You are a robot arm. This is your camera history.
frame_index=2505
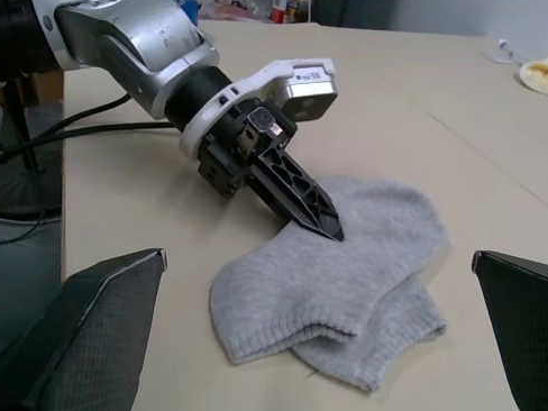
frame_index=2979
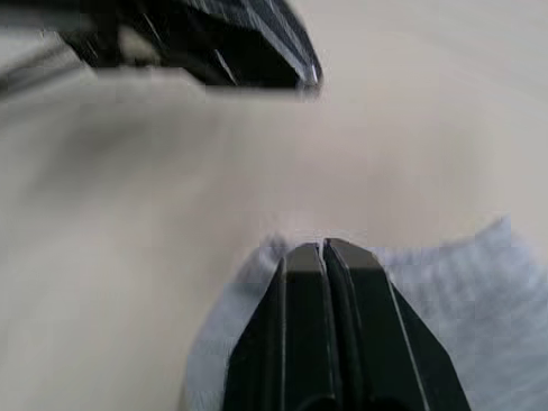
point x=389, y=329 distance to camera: 2.5 in
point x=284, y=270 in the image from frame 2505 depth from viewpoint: 9.8 in
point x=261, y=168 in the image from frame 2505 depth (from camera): 10.5 in
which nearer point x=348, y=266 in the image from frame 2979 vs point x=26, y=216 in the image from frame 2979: point x=348, y=266 in the image from frame 2979
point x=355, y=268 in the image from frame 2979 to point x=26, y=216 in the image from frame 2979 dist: 6.4 in
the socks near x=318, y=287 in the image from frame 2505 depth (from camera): 9.2 in
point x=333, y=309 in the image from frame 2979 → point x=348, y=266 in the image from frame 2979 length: 0.4 in
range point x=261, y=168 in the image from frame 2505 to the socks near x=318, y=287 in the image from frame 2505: 3.1 in
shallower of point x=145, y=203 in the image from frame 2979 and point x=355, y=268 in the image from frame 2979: point x=355, y=268 in the image from frame 2979
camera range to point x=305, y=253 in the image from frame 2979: 3.4 in
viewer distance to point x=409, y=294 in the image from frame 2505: 9.9 in
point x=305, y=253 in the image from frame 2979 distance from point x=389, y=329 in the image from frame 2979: 1.1 in
